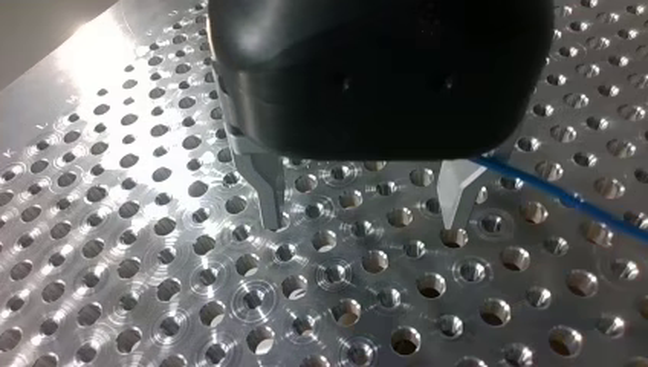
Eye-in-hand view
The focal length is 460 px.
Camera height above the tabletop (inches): 5.5
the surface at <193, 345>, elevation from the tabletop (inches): 0.0
